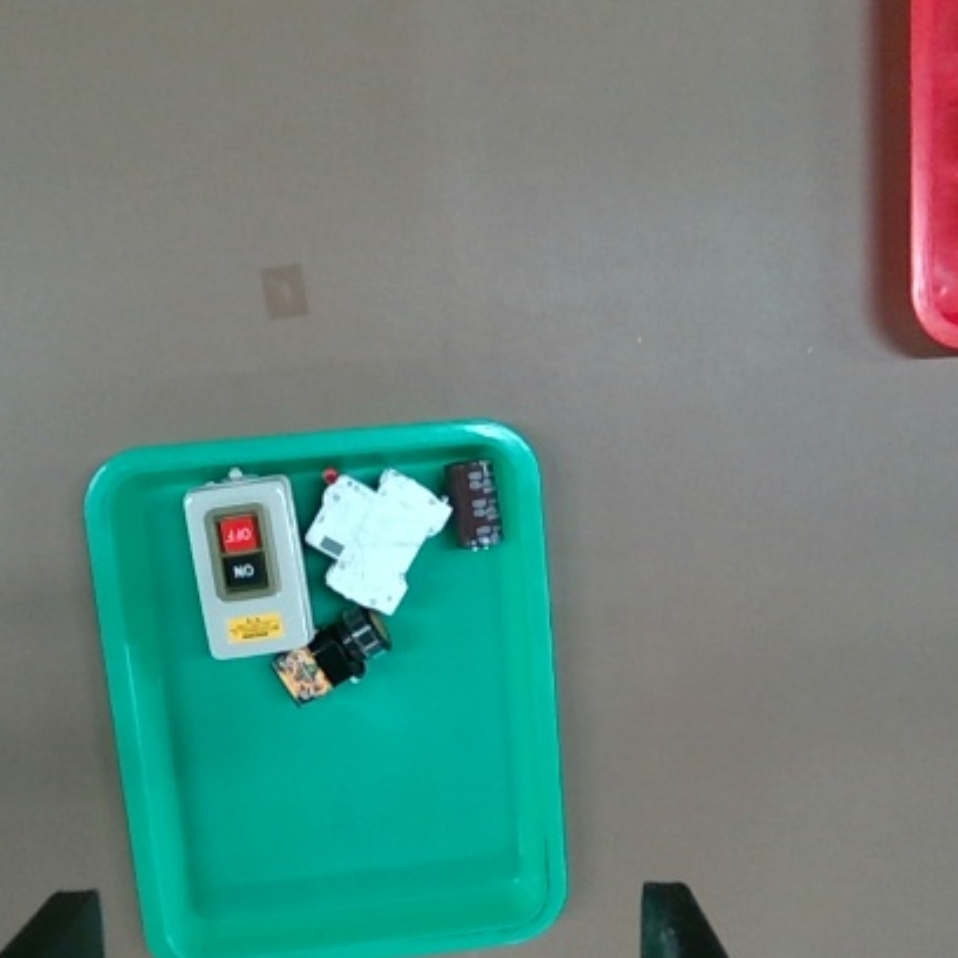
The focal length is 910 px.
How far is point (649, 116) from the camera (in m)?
0.538
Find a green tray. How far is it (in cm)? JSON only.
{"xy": [170, 806], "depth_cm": 56.2}
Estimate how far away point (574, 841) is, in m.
0.603
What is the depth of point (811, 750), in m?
0.609
